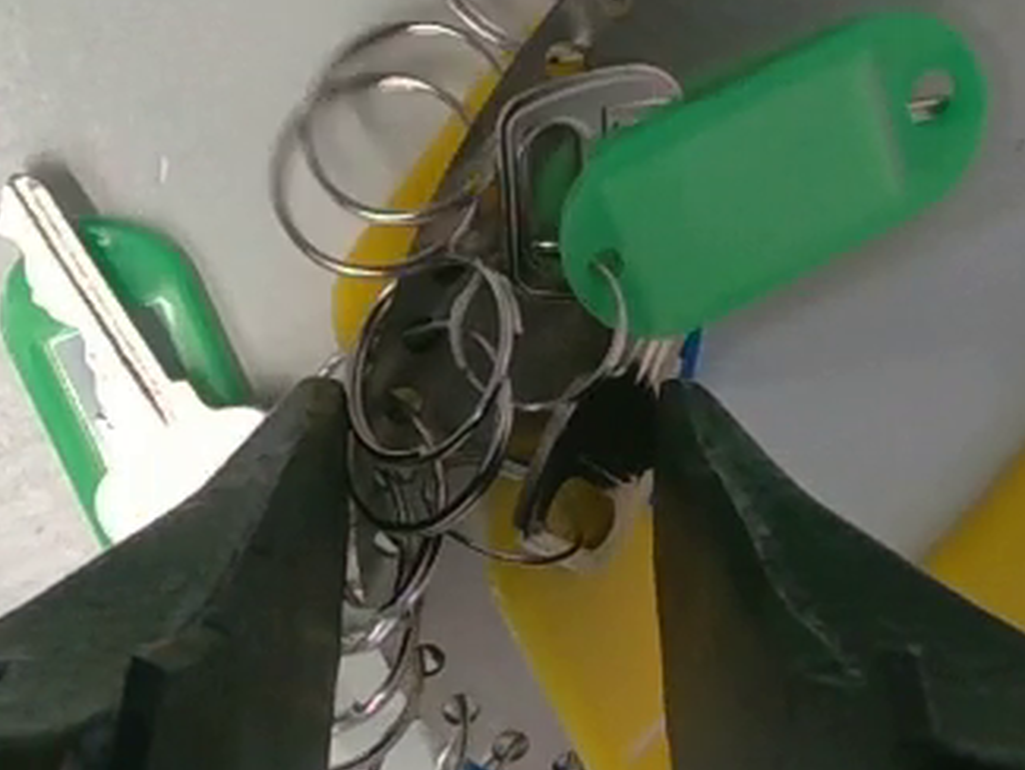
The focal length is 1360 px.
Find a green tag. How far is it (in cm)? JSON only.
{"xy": [799, 156], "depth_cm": 13.8}
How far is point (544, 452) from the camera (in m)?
0.143
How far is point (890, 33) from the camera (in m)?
0.139
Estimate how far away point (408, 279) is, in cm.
14.3
